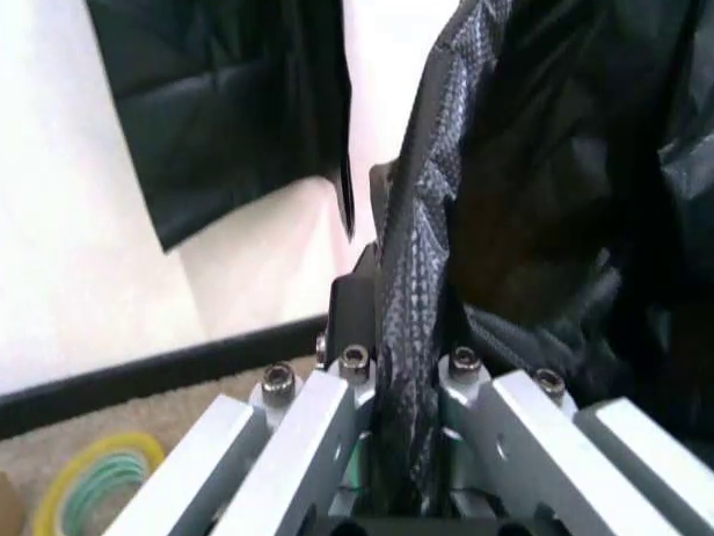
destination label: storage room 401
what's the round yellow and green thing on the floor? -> looks like a roll of tape
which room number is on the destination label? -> room 401
Find the distance between the spot at pixel x=95, y=485 and the camera. Reply in plain English. -> About 427 mm from the camera.
Where along the depth axis is the hanging bags at pixel x=216, y=93, counting from the camera? Reply in plain English. -> Looks like 376 mm.
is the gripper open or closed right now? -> closed on some material
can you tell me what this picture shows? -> a gripper is holding a strip of shiny black plastic, with more black plastic hanging in front of a white wall and a yellow and green ring on the carpet.
